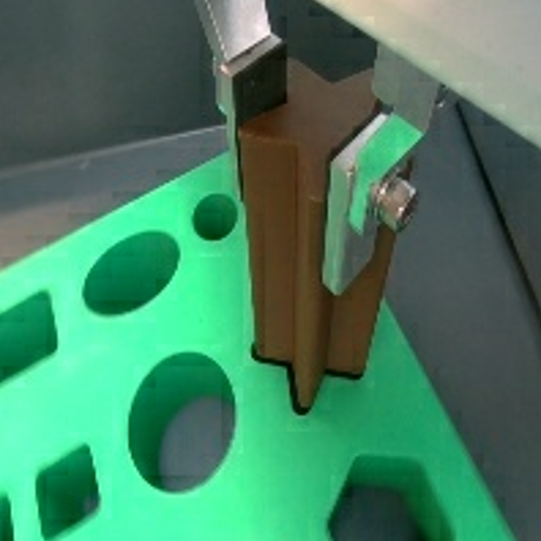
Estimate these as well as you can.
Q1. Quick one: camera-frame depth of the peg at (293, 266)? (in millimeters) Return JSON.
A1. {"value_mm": 161}

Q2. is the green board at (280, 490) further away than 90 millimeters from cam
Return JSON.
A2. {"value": true}

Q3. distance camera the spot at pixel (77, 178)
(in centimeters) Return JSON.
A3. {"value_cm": 34.3}

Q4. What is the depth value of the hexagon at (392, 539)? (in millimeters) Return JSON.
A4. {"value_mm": 217}

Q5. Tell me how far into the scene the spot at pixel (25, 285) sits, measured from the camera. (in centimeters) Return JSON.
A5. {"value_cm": 24.3}

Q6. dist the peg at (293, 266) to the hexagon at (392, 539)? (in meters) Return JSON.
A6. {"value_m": 0.133}

